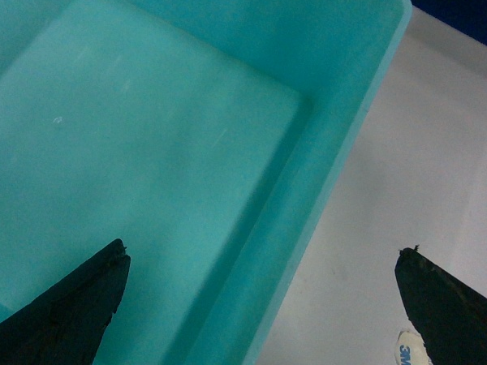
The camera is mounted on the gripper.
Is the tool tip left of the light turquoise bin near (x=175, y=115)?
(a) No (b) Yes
a

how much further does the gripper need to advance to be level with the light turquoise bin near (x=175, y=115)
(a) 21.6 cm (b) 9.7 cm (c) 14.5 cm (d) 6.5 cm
c

